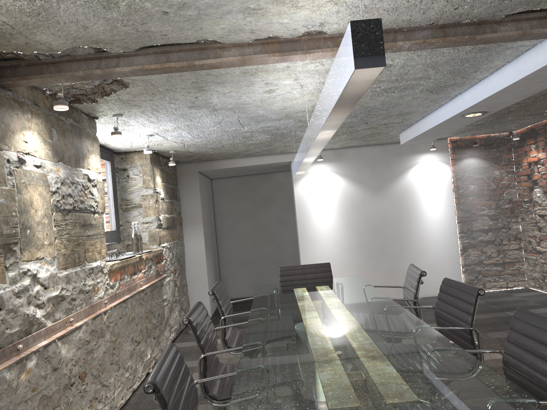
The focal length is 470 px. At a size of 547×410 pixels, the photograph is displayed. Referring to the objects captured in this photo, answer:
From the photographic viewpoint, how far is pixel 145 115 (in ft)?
11.6

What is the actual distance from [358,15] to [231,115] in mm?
1902

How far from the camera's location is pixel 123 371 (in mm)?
3569

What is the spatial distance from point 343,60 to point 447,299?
1.98m

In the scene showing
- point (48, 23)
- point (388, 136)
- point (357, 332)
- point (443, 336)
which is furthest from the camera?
point (388, 136)

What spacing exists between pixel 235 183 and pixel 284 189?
2.67 ft

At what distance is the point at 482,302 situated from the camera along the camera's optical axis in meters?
5.85

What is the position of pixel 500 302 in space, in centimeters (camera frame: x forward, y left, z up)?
(542, -260, -112)

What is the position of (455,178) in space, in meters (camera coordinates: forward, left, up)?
(6.37, -2.45, 0.36)

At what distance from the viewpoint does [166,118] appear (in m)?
3.73

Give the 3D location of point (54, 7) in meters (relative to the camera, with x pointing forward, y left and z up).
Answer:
(1.74, 0.81, 0.73)

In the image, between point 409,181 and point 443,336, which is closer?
point 443,336

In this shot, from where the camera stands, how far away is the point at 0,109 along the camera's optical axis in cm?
225

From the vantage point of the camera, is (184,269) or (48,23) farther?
(184,269)

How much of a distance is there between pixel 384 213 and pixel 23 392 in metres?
5.12

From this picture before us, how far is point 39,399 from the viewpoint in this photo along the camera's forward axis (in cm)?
235

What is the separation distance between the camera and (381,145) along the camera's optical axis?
21.4ft

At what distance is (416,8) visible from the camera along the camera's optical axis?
206 centimetres

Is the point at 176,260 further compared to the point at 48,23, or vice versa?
the point at 176,260

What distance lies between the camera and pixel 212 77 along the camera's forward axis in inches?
109

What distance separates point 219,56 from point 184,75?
1.54 feet

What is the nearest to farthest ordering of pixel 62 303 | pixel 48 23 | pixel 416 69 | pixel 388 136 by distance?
pixel 48 23 → pixel 62 303 → pixel 416 69 → pixel 388 136

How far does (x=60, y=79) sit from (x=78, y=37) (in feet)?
1.10
